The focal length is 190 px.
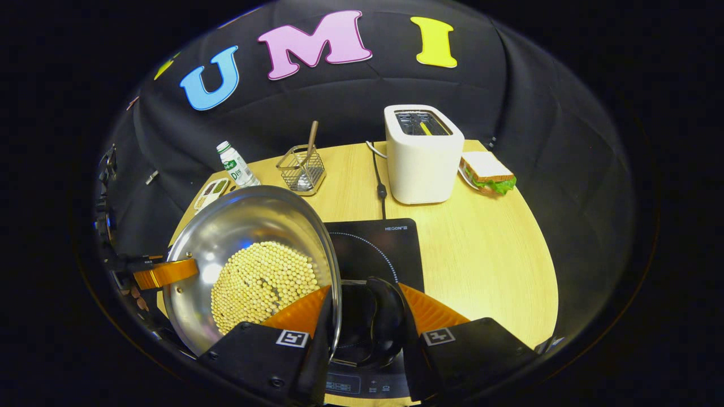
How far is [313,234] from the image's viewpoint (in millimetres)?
152

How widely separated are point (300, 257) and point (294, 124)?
638 mm

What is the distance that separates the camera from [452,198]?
35.3cm

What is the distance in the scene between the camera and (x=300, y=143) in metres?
0.682

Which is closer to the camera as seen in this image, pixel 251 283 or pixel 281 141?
pixel 251 283

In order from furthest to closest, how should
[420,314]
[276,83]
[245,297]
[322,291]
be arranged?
[276,83]
[245,297]
[322,291]
[420,314]

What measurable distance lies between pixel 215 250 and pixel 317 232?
0.193 m

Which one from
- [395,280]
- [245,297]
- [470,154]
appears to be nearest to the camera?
[245,297]

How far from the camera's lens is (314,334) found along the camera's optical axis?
2.62 inches

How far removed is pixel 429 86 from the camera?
0.493m

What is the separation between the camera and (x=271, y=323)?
69 mm

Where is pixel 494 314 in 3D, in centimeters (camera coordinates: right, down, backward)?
(20.6, 19.1, -18.1)

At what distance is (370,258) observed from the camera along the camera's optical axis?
0.253m

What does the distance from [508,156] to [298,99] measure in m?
0.936

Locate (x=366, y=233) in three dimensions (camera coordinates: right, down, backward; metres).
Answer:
(0.004, 0.045, -0.283)

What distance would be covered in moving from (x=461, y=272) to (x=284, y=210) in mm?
277

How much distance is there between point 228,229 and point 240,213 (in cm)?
3.8

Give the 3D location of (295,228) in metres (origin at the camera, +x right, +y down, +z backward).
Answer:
(-0.072, 0.025, -0.183)

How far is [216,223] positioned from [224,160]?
296mm

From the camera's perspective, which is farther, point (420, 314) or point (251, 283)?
point (251, 283)

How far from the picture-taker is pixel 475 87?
1.517 feet

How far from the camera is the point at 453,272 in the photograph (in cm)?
25.1

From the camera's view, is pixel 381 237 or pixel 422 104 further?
pixel 422 104
